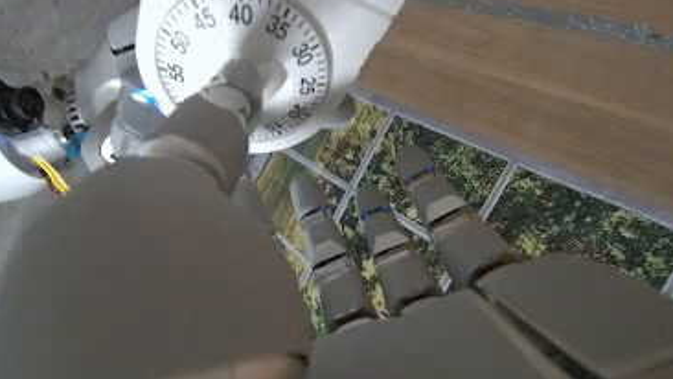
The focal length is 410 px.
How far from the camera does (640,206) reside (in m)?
0.466

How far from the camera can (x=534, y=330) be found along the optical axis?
6.6 cm

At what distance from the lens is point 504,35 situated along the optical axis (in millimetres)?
351

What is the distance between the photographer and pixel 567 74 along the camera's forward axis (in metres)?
0.347

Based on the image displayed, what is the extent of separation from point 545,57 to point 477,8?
6.5 cm

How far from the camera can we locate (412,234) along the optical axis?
591 millimetres

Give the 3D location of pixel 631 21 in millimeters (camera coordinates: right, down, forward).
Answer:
(174, -91, 266)

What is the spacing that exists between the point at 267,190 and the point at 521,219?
1.392ft

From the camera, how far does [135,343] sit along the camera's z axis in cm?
4.5

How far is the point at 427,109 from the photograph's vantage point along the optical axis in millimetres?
600

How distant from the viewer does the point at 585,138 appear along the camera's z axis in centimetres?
41.7

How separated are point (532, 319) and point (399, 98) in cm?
58.1

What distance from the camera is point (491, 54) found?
38.5 centimetres

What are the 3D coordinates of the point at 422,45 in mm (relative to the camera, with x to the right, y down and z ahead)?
(86, -136, 444)

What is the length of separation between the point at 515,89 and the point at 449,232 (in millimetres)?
340

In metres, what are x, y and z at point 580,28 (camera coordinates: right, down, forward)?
(0.161, -0.098, 0.296)
